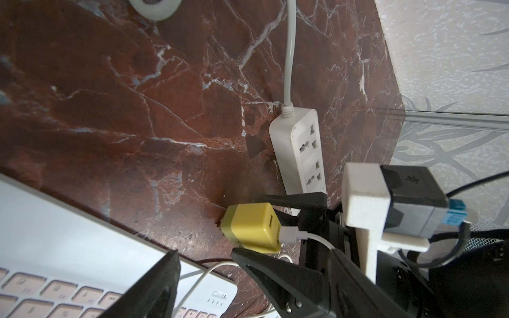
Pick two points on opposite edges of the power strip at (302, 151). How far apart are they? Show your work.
True span: about 5.9 cm
Edge pixels: (275, 154), (321, 149)
Span in the image = sqrt((321 - 275)^2 + (154 - 149)^2) = 46 px
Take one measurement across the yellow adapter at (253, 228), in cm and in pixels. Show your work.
True span: about 5.4 cm
Edge pixels: (220, 228), (280, 228)
Span in the image = 280 - 220 = 60 px
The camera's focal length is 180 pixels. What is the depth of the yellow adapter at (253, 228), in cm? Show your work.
Distance = focal length * true span / span in the image = 180 * 5.4 / 60 = 16.2 cm
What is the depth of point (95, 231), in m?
0.114
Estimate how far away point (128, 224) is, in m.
0.129
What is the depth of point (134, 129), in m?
0.117
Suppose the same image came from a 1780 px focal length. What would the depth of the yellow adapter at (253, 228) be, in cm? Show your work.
Distance = focal length * true span / span in the image = 1780 * 5.4 / 60 = 160.2 cm
